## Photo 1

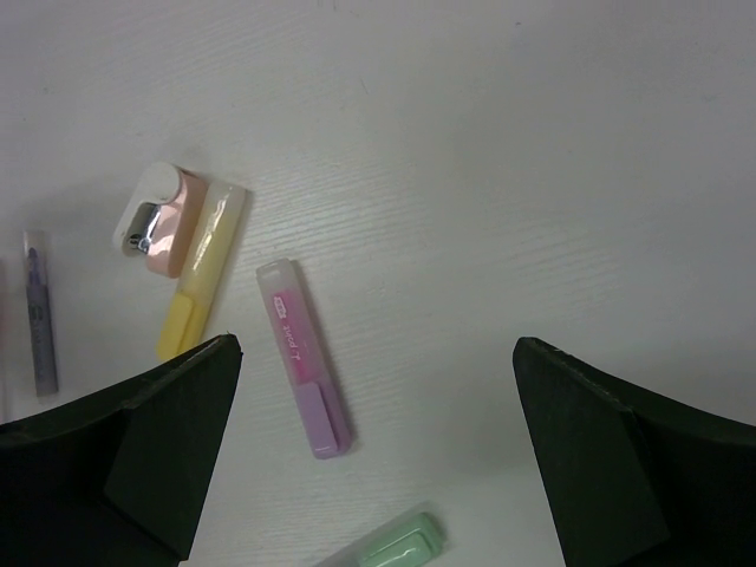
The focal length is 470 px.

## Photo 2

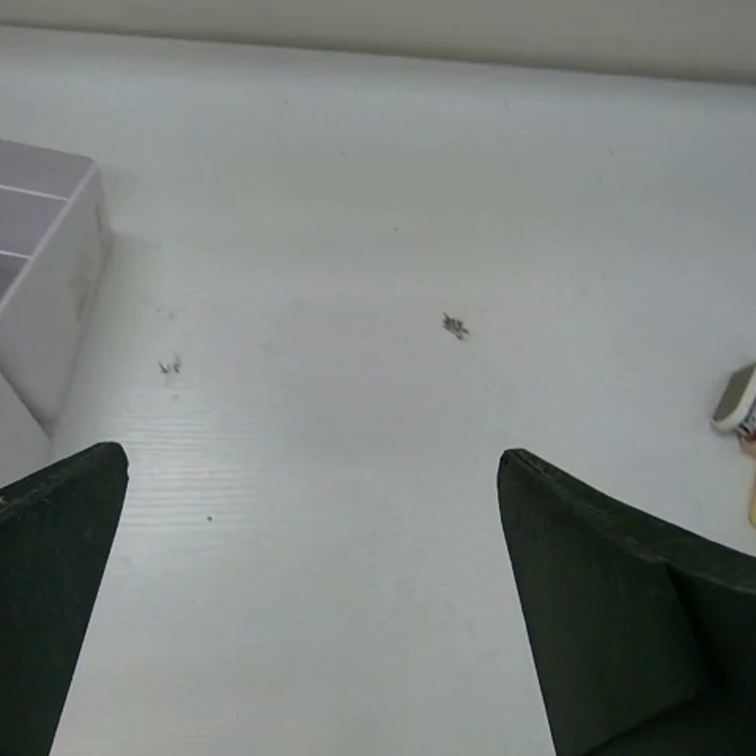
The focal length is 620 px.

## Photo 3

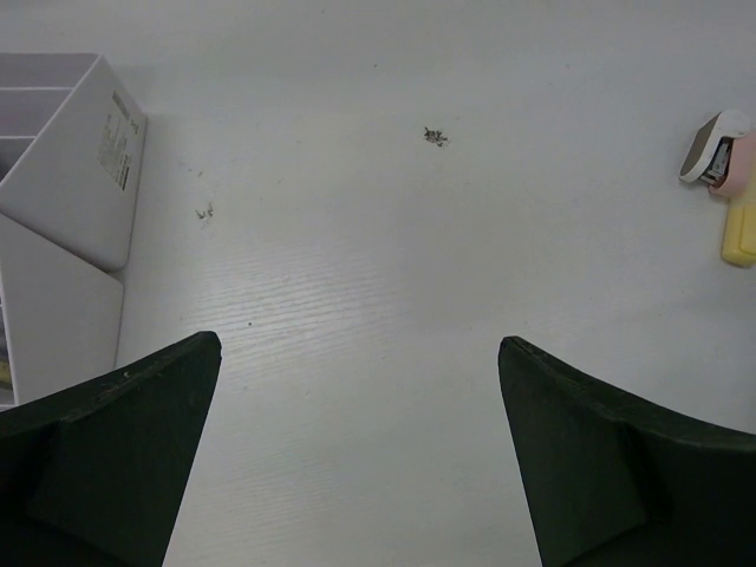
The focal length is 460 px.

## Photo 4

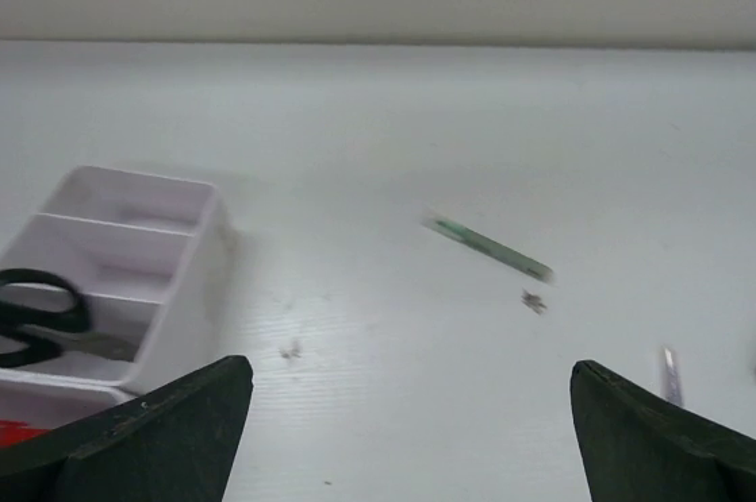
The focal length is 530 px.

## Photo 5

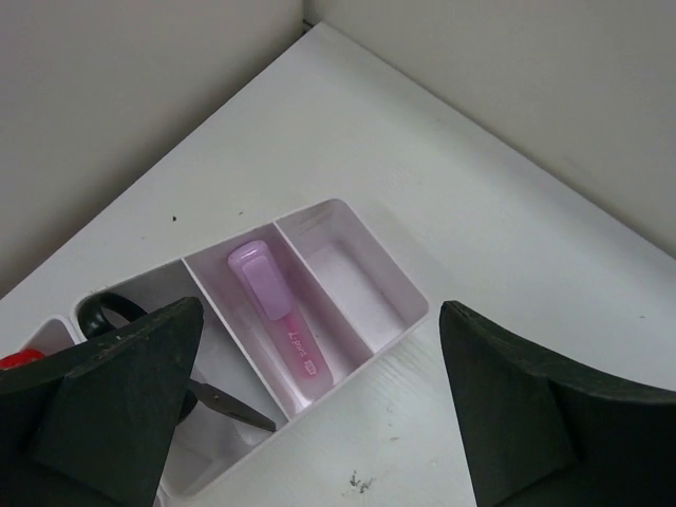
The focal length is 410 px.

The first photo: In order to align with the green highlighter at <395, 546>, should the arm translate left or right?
Right.
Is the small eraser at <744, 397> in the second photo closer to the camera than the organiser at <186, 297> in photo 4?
Nope.
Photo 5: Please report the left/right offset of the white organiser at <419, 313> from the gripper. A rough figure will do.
58mm to the right.
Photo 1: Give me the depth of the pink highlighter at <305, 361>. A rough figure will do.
~263mm.
